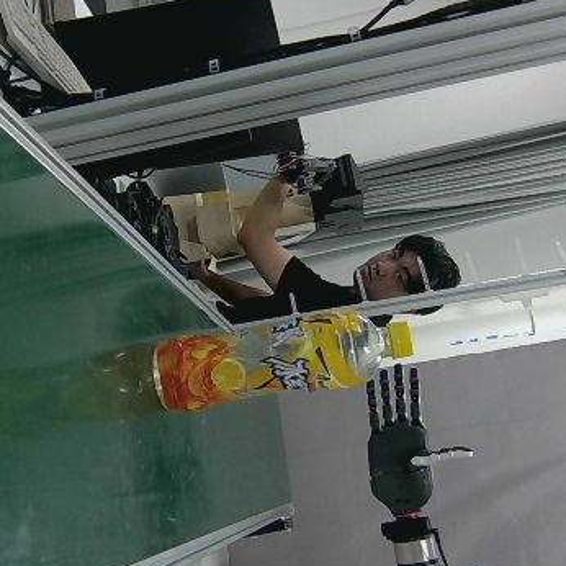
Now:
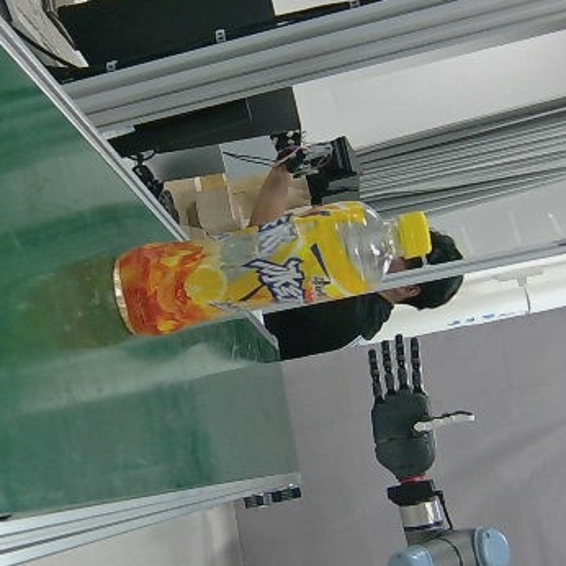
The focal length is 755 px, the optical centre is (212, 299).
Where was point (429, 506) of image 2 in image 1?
[424, 543]
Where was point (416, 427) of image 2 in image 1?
[413, 462]
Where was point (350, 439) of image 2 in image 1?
[346, 466]
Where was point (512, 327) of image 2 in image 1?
[516, 358]
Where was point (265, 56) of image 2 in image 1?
[261, 89]
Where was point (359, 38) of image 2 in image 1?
[359, 73]
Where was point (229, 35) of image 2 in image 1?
[224, 66]
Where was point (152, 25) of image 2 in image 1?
[152, 43]
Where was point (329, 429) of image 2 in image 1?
[325, 455]
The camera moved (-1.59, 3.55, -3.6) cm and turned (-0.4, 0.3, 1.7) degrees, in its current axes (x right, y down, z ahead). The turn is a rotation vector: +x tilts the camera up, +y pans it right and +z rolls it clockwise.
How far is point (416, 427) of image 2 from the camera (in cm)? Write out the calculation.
Same point in image 1: (413, 462)
Lens distortion: small
Corrected for the turn = (413, 462) rotated by (0.4, -0.3, -1.7) degrees = (413, 450)
Shift in y = 450 − 427 = 23 px
Pixels from centre = 450 − 299 = 151 px
Depth = (focal length × move down − pixels from centre × move ahead) / shift = (755 × 3.55 − 151 × (-3.6)) / 23 = (2680.25 − (-543.6)) / 23 = 3223.85 / 23 = 140.2 cm
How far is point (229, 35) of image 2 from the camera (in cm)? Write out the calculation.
Same point in image 1: (224, 66)
Lens distortion: small
Corrected for the turn = (224, 66) rotated by (0.4, -0.3, -1.7) degrees = (213, 60)
Shift in y = 60 − 35 = 25 px
Pixels from centre = 60 − 299 = -239 px
Depth = (focal length × move down − pixels from centre × move ahead) / shift = (755 × 3.55 − (-239) × (-3.6)) / 25 = (2680.25 − 860.4) / 25 = 1819.85 / 25 = 72.8 cm
